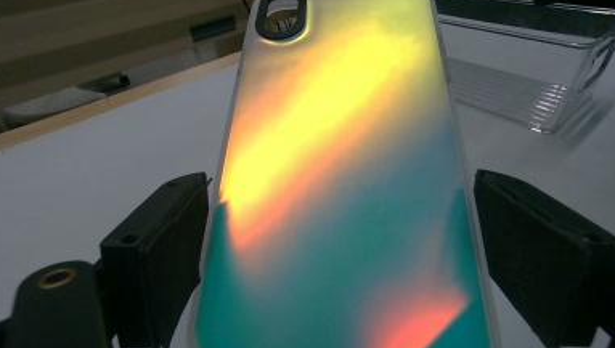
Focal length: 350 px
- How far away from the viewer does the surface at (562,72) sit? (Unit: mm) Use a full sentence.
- The distance between the lens and the surface at (562,72) is 264 millimetres.
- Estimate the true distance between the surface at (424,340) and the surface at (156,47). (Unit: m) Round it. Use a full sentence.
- Measured in 3D, the distance from the surface at (424,340) to the surface at (156,47) is 1.51 metres.
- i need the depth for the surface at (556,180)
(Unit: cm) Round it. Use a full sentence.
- In camera coordinates, the surface at (556,180) has a depth of 24 centimetres.
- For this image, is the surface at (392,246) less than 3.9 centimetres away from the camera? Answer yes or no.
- no
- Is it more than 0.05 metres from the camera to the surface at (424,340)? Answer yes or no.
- yes
